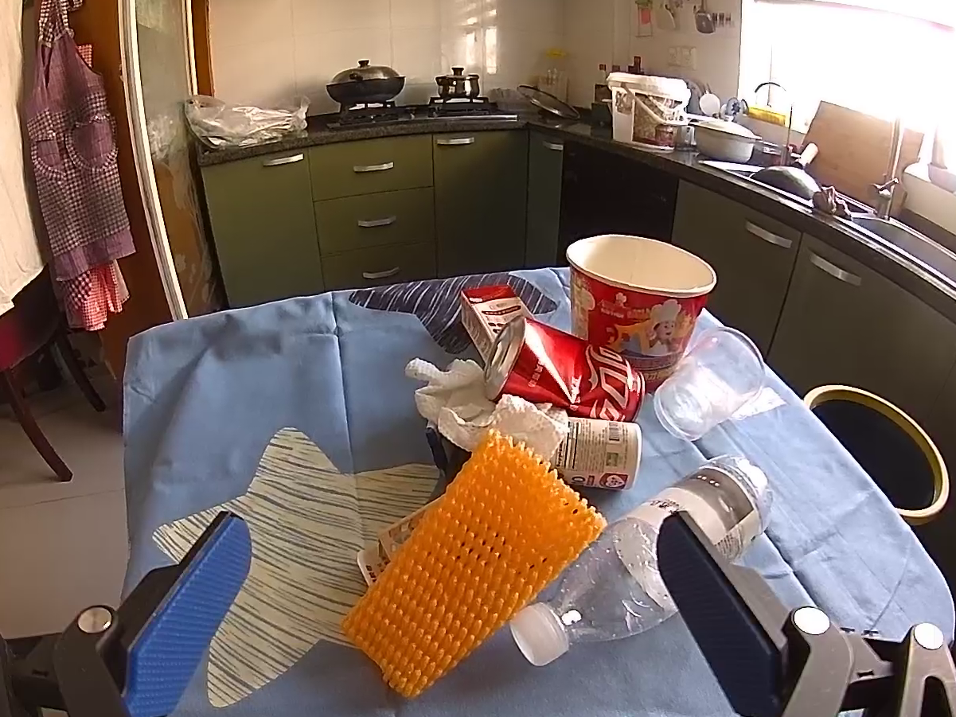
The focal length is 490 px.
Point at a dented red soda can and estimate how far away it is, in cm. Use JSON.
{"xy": [561, 369], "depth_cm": 34.1}
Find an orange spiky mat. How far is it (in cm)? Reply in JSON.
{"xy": [474, 568], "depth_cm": 23.3}
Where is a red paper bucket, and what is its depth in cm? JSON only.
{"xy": [641, 305], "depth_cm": 36.4}
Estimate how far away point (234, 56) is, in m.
1.683
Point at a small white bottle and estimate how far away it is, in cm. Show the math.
Position in the image: (601, 453)
Edges: (592, 488), (600, 420)
Size in the image = √((600 - 592)² + (488 - 420)²) = 68 px
Physical size ≈ 4.6 cm
Distance = focal length × physical size / size in the image = 490 × 4.6 / 68 = 33.1 cm
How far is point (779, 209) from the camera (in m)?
0.803
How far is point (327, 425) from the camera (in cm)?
39.6
